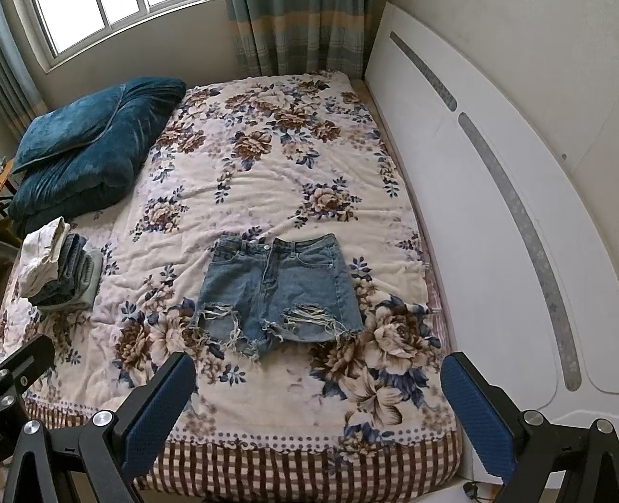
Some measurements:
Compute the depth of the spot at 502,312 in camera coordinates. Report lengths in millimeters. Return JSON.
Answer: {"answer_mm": 541}
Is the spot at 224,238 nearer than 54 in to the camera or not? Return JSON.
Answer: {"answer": true}
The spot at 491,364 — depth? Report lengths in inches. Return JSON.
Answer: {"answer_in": 21.7}
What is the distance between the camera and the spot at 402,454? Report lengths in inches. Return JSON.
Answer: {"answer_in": 21.6}
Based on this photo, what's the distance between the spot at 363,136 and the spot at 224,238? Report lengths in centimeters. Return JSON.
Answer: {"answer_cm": 67.9}
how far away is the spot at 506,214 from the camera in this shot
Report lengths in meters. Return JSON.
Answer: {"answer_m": 0.542}
